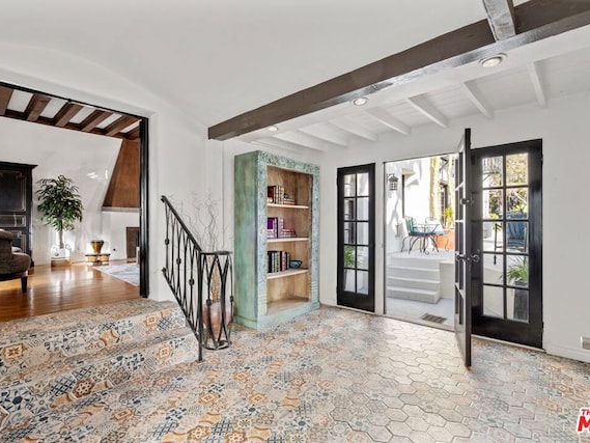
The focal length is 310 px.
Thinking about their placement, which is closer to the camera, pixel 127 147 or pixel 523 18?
pixel 523 18

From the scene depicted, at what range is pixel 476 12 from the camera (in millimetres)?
1731

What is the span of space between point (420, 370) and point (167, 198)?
295 centimetres

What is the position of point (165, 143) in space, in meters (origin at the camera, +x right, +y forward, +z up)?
(-1.38, 3.29, 0.83)

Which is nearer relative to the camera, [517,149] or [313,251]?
[517,149]

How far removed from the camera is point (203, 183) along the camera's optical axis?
12.0 ft

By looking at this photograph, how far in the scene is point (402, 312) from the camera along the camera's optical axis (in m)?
4.46

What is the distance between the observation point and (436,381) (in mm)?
2520

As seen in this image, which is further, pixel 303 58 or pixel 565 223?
pixel 565 223

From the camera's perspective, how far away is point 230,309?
332 cm

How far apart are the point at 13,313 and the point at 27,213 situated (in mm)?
3768

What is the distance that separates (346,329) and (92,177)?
6599 millimetres

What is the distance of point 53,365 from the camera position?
2.23 meters

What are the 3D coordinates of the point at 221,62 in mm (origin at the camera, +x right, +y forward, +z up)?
(-615, 2573, 1322)

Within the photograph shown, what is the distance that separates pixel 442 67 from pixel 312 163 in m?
2.96

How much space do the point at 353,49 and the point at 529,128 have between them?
2268 mm

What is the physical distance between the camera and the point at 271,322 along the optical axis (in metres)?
3.84

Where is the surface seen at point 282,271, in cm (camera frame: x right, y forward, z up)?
(-18, 439, -71)

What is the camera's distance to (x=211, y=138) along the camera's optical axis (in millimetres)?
3697

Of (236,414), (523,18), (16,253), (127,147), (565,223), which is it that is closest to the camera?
(523,18)

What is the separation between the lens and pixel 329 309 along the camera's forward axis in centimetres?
460

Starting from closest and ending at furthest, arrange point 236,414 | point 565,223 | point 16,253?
point 236,414
point 565,223
point 16,253

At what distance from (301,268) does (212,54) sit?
308 cm
